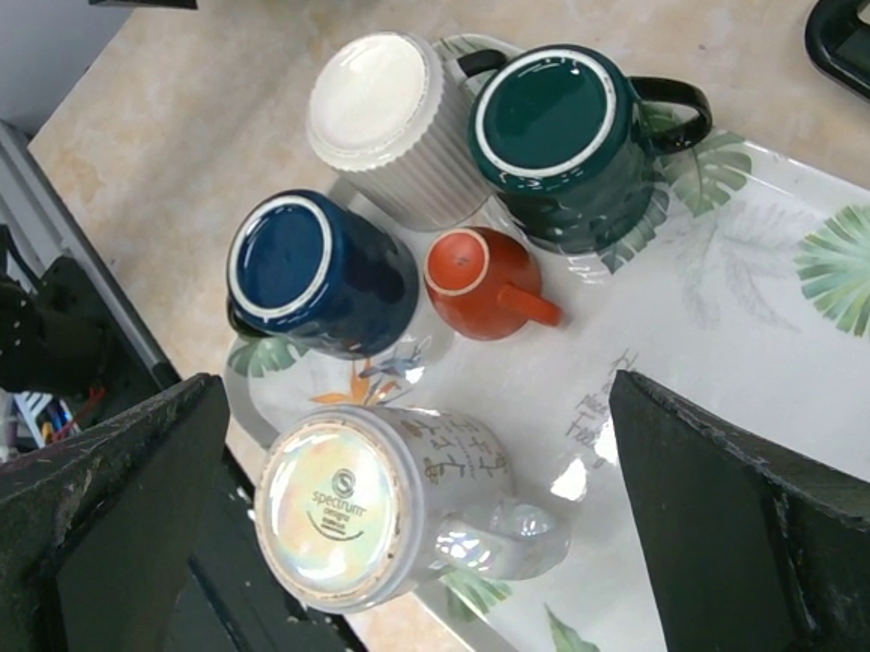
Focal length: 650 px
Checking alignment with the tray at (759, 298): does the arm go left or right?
right
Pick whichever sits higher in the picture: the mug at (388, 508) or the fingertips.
the fingertips
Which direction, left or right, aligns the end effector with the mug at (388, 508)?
left
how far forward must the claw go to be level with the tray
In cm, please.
13.6 centimetres
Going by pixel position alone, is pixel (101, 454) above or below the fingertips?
below
